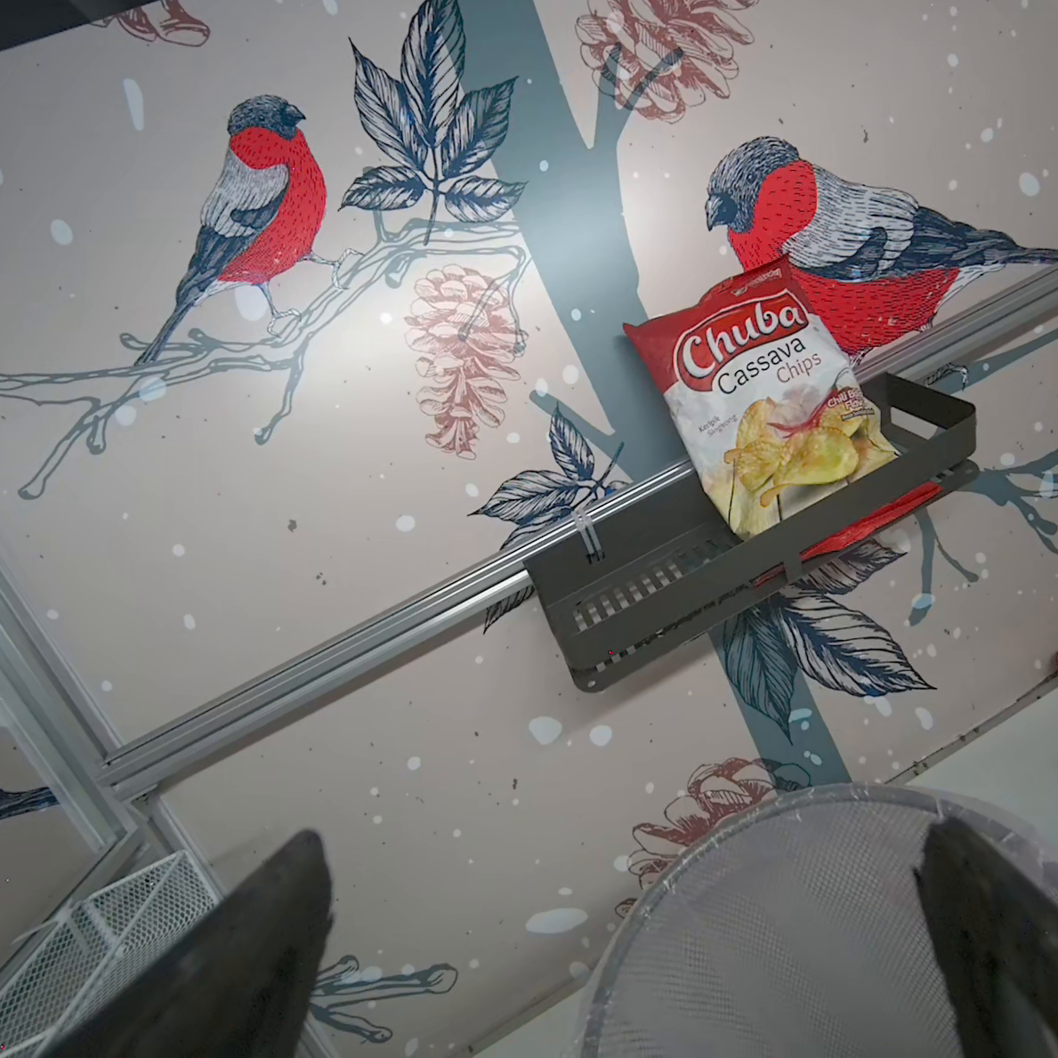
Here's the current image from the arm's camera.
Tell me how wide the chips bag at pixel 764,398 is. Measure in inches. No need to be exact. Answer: Around 6 inches.
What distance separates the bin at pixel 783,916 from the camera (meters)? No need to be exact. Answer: Around 0.36 meters.
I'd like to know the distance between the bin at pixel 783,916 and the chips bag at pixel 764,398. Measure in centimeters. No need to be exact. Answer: Around 37 centimeters.
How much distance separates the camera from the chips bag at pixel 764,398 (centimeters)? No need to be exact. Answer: Around 54 centimeters.
